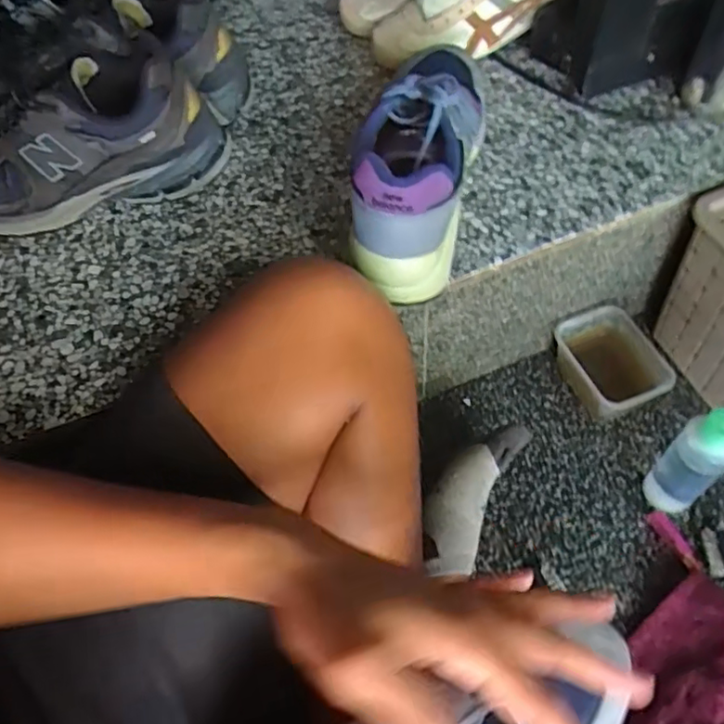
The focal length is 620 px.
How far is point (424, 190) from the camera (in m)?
0.48
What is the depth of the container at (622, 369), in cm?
63.1
